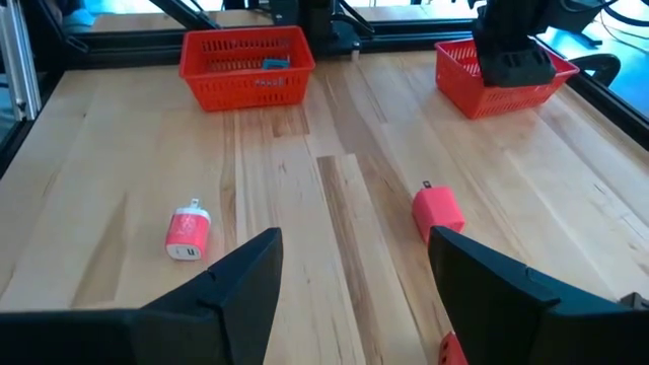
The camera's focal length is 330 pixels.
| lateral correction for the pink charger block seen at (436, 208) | right |
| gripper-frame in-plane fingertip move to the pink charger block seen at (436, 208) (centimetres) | 8.2 to the right, 6.8 down |
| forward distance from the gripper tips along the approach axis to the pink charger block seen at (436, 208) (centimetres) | 16.8 |
